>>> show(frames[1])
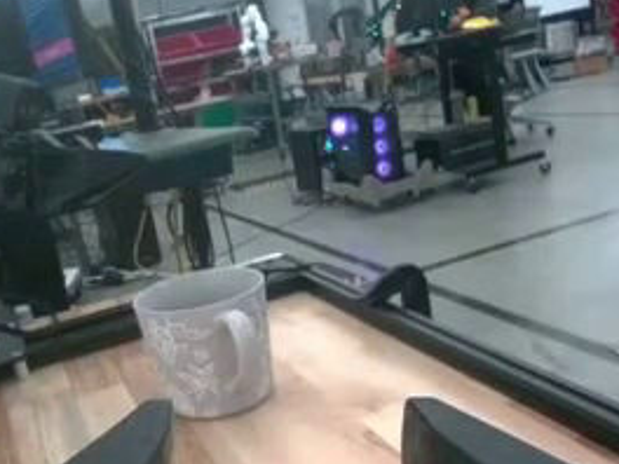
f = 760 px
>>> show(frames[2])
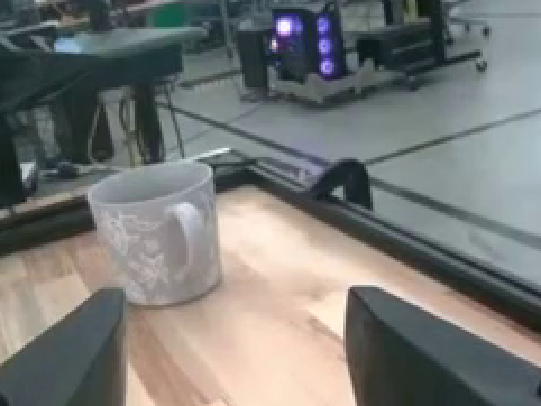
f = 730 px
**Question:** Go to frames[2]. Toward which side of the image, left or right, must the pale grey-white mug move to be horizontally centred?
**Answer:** right

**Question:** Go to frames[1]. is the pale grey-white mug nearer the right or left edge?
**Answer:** left

